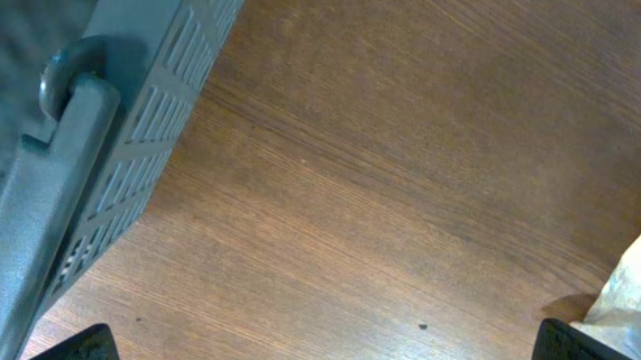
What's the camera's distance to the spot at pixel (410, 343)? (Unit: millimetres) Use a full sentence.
The z-distance from the camera to the spot at pixel (410, 343) is 399 millimetres.
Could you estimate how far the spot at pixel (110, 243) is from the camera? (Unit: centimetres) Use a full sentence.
The spot at pixel (110, 243) is at a depth of 26.2 centimetres.
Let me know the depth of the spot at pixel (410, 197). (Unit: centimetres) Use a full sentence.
Looking through the camera, the spot at pixel (410, 197) is about 38.9 centimetres away.
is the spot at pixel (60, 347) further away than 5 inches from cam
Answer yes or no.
no
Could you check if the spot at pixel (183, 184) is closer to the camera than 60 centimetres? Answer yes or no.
yes
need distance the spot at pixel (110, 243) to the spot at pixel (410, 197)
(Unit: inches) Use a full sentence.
The direct distance between the spot at pixel (110, 243) and the spot at pixel (410, 197) works out to 9.8 inches.
